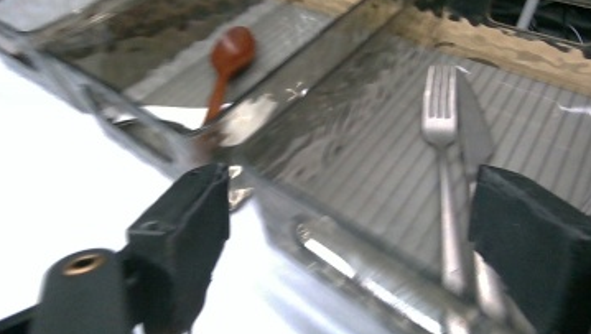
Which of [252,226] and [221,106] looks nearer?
[252,226]

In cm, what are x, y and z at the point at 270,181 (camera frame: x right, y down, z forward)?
(-1.0, 0.6, 15.1)

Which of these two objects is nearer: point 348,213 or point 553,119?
point 348,213

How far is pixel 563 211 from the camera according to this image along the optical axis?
0.226ft

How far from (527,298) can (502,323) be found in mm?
45

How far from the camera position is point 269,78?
0.649ft

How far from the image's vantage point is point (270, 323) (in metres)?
0.187

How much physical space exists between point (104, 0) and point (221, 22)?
10.4cm

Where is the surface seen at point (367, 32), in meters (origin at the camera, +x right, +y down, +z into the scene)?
(0.056, -0.103, 0.269)

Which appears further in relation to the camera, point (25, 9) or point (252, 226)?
point (25, 9)

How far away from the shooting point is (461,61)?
0.308 m

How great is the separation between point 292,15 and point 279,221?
28.0 centimetres

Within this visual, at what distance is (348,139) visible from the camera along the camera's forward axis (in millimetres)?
261

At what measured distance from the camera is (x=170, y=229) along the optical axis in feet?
0.216

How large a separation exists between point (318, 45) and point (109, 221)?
176 mm

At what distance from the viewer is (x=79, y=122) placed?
1.005ft

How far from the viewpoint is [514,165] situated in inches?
9.20
